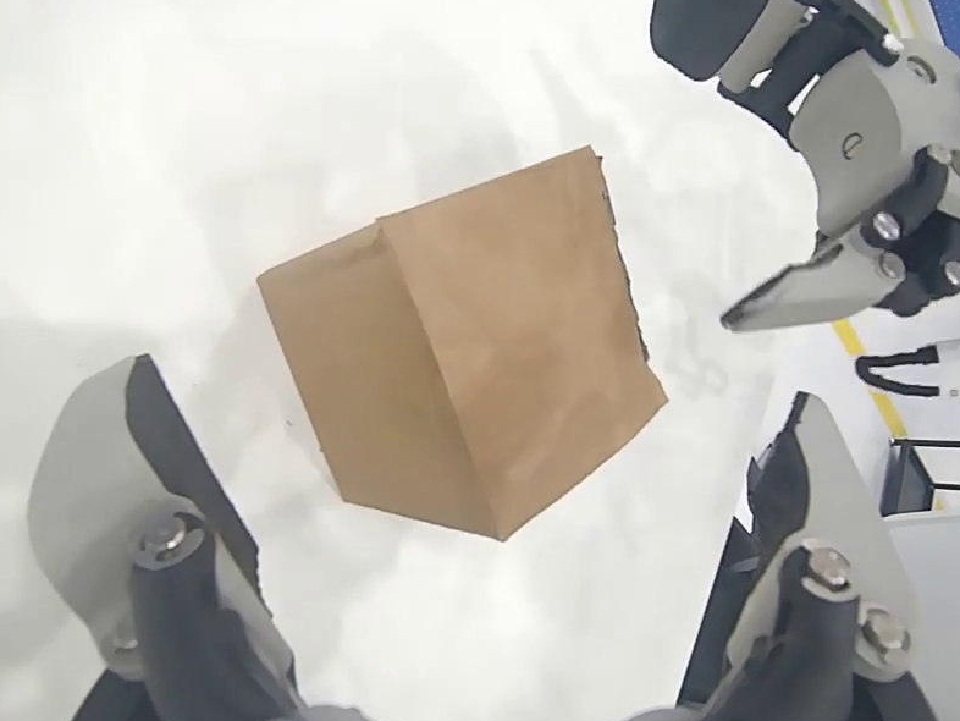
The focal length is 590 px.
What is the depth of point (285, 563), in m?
0.186
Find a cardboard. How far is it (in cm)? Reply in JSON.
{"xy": [463, 345], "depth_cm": 13.4}
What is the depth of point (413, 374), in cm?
13.7
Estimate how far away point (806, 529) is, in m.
0.088
